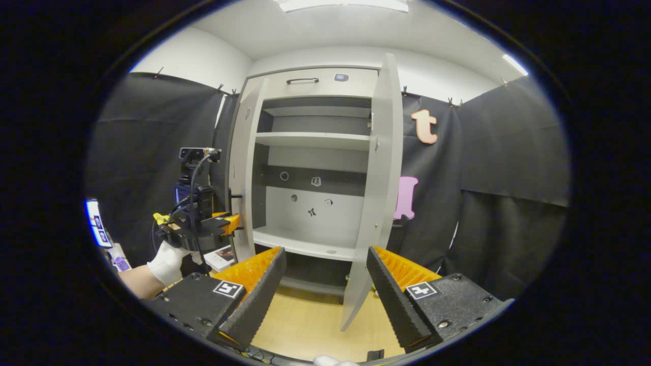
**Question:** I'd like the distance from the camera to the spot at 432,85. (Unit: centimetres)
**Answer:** 87.5 centimeters

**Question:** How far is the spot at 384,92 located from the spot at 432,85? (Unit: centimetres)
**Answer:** 123.9 centimeters

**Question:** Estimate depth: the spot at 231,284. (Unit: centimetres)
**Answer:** 6.6 centimeters

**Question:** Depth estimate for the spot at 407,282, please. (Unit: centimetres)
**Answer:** 7.9 centimeters

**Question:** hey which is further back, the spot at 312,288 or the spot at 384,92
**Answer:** the spot at 312,288

